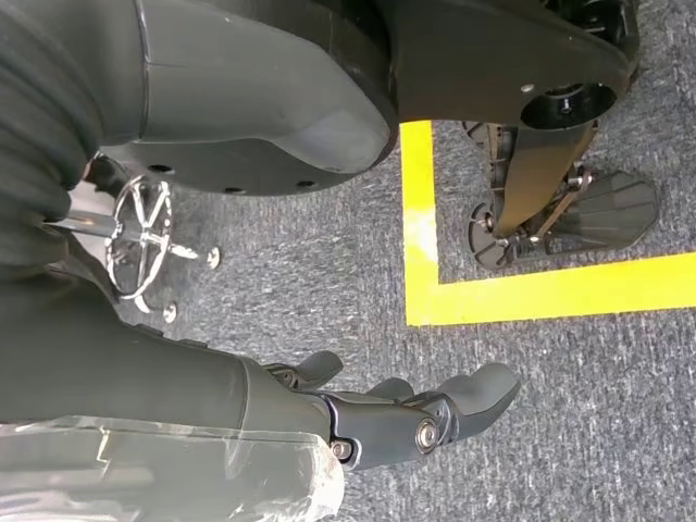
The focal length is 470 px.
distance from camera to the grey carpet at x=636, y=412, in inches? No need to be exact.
The camera is 25 inches from the grey carpet at x=636, y=412.
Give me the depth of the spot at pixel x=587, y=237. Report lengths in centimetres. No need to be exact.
Close to 70 centimetres.
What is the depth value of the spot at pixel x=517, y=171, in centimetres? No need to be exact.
Looks like 41 centimetres.
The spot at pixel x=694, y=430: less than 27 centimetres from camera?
no
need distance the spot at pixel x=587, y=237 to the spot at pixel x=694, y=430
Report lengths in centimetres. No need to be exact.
It's about 30 centimetres.
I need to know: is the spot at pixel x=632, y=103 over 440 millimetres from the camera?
yes
